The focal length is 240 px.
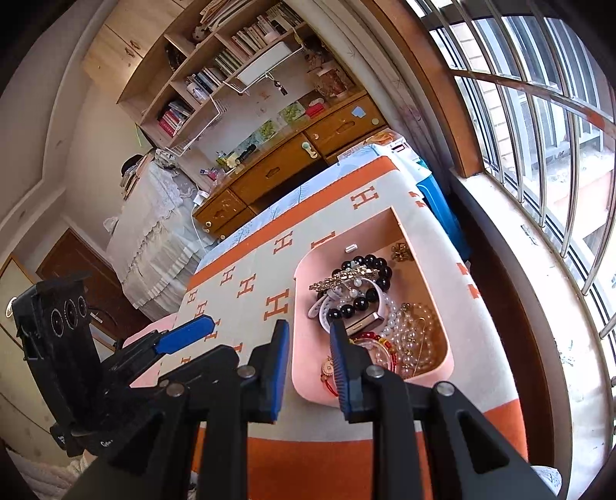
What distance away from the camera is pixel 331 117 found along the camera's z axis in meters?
0.864

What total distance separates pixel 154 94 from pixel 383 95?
1.616 meters

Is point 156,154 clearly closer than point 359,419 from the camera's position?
No

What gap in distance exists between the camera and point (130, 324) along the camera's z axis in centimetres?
261.0

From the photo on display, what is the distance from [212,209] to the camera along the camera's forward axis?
4.124 feet

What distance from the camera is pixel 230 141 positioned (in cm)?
145.3

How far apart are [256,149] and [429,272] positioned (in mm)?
1454

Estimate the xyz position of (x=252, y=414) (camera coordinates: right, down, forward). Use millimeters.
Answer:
(-19, 49, 65)

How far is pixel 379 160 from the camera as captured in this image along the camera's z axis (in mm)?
422

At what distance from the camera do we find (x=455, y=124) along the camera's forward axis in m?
0.570

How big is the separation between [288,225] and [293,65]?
1.265 m

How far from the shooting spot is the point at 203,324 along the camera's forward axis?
194mm

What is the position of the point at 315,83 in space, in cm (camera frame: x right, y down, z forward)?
(4.2, -104.6, 106.1)

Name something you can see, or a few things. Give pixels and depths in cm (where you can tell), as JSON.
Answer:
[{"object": "black bead bracelet", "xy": [369, 265]}, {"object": "gold hair clip", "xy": [342, 278], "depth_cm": 23.1}, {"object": "white cover", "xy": [154, 230], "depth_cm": 140.1}]

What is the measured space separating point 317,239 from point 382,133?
0.659 meters

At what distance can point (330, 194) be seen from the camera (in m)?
0.456

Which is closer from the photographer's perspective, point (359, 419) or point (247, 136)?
point (359, 419)

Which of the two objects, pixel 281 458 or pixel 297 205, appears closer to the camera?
pixel 281 458
